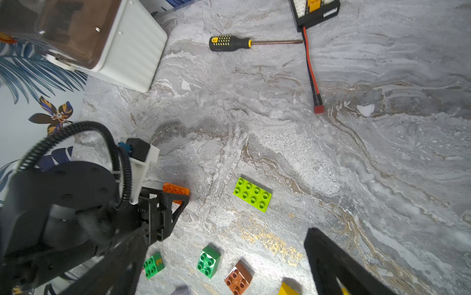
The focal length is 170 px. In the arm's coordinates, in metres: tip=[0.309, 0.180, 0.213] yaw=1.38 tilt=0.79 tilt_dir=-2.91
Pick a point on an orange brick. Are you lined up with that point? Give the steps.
Orange brick: at (238, 280)
Spot straight below the gripper: (275, 205)
Error right in the image ≈ -0.064 m
Error up in the image ≈ -0.109 m
Image right, in the arm's axes = (cos(yaw), sin(yaw)) = (cos(1.38), sin(1.38)) = (0.190, 0.982)
Image up, in the arm's axes = (-sin(yaw), cos(yaw)) = (-0.982, 0.190)
Move = error right * image right + error up * image up = -0.064 * (0.190, 0.982) + (-0.109) * (-0.982, 0.190) = (0.095, -0.084) m
New position = tip + move = (0.309, 0.180) + (0.095, -0.084) = (0.404, 0.096) m
Distance to move = sqrt(0.095^2 + (-0.084)^2) = 0.127 m
Lined up (within 0.02 m)? 0.127 >= 0.02, so no
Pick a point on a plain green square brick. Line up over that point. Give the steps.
Plain green square brick: at (210, 256)
Spot straight below the gripper: (275, 205)
Error right in the image ≈ -0.115 m
Error up in the image ≈ -0.083 m
Image right, in the arm's axes = (cos(yaw), sin(yaw)) = (cos(1.38), sin(1.38)) = (0.190, 0.982)
Image up, in the arm's axes = (-sin(yaw), cos(yaw)) = (-0.982, 0.190)
Move = error right * image right + error up * image up = -0.115 * (0.190, 0.982) + (-0.083) * (-0.982, 0.190) = (0.060, -0.129) m
New position = tip + move = (0.309, 0.180) + (0.060, -0.129) = (0.369, 0.051) m
Distance to move = sqrt(0.060^2 + (-0.129)^2) = 0.142 m
Already lined up (within 0.02 m)? 0.142 >= 0.02, so no
